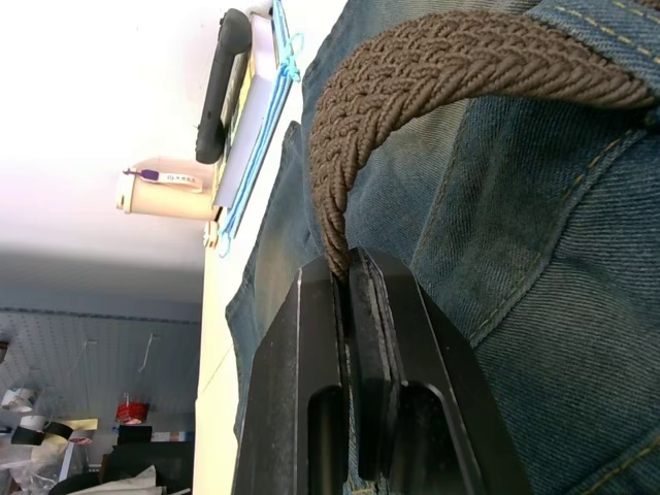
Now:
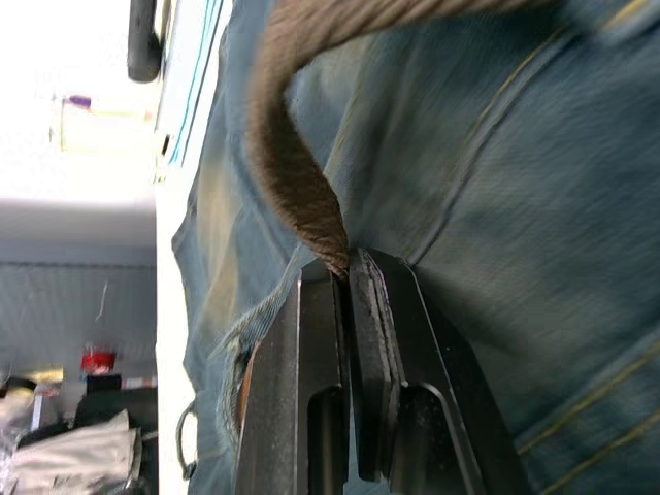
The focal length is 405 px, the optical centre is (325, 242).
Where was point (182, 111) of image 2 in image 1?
[239, 189]
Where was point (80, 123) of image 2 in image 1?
[149, 191]
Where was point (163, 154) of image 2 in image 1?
[216, 223]
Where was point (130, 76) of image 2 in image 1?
[197, 159]
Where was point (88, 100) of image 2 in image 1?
[156, 174]
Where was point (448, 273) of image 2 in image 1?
hidden
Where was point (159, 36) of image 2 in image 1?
[224, 126]
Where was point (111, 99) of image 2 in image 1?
[176, 172]
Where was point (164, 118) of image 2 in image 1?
[223, 193]
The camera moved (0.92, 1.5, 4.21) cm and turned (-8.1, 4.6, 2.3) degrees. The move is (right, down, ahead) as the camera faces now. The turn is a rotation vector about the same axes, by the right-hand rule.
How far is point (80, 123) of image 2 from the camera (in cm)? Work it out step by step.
Match in image 1: (149, 191)
Lens distortion: small
With the camera's turn undone = (149, 191) rotated by (8.1, -4.6, -2.3) degrees = (100, 136)
Disparity in x = 100 − 80 = 20 px
Pixels from centre = 100 − 325 = -225 px
Depth = (focal length × move right − pixels from centre × move ahead) / disparity = (405 × 0.92 − (-225) × 4.21) / 20 = (372.6 − (-947.25)) / 20 = 1319.85 / 20 = 66.0 cm
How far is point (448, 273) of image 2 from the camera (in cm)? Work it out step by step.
Match in image 1: hidden, so can't triangulate
Depth by eye ≈ 8.7 cm
